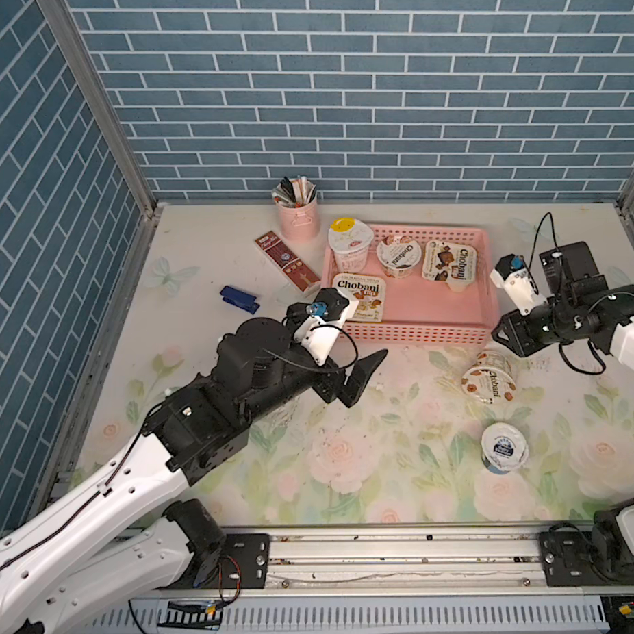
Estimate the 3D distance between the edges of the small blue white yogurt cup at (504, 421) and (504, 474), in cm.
8.0
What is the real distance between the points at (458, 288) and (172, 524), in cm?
65.5
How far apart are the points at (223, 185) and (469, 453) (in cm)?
82.4
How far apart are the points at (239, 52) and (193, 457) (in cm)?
75.5
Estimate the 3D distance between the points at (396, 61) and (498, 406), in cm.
67.9
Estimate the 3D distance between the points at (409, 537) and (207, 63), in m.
0.918
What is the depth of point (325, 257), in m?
1.024
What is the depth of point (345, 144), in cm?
113.9
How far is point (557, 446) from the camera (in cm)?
87.1
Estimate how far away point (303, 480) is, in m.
0.826
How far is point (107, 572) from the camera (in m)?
0.547
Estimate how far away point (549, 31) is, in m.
0.942
